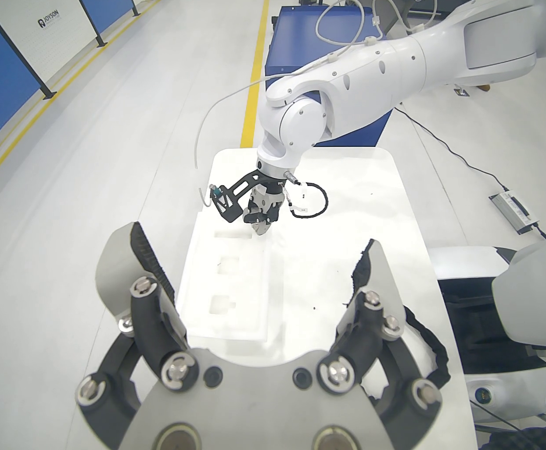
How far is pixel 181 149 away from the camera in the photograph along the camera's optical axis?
64.42 inches

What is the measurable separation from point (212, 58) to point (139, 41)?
5.000ft

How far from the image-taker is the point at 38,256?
1181 millimetres

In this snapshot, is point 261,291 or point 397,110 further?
point 397,110

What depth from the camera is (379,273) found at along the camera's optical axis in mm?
103

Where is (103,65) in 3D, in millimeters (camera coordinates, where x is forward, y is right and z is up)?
(2528, -2263, 2150)

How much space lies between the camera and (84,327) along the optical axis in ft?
3.246

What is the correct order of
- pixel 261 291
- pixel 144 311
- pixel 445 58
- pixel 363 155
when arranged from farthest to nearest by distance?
pixel 363 155
pixel 261 291
pixel 445 58
pixel 144 311

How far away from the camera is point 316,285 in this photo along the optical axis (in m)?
0.493

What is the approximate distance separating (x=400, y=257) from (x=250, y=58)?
9.176ft

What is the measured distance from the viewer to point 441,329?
1.445ft

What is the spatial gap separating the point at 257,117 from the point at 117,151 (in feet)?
4.000

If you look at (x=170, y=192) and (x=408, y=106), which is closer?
(x=170, y=192)

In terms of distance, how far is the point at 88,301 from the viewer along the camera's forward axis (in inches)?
41.48

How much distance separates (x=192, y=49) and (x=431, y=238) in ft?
10.862

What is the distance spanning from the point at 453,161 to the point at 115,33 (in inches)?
202.98

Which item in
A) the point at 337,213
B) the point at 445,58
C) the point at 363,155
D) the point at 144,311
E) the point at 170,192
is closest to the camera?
the point at 144,311

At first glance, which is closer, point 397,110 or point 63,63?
point 397,110

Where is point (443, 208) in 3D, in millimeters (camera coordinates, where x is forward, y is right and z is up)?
(1337, 1068, 106)

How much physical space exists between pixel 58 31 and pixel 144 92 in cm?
175.5

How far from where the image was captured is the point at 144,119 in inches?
73.02

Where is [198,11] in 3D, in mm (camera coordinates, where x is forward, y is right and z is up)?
(3363, -1267, 3671)

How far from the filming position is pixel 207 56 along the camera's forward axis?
96.01 inches
